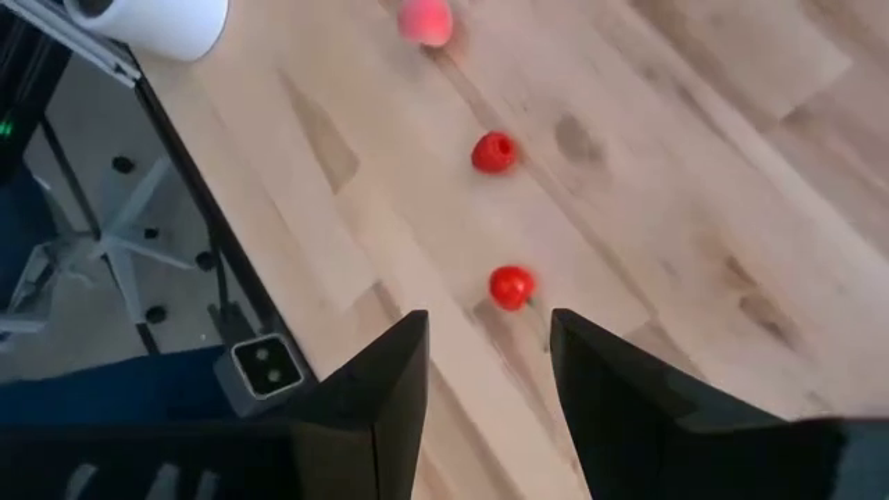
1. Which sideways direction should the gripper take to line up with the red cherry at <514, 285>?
right
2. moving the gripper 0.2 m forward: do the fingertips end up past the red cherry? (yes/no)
yes
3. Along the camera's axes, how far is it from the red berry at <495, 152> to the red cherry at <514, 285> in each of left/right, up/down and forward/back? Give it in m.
right 0.011 m, then down 0.074 m, then back 0.000 m
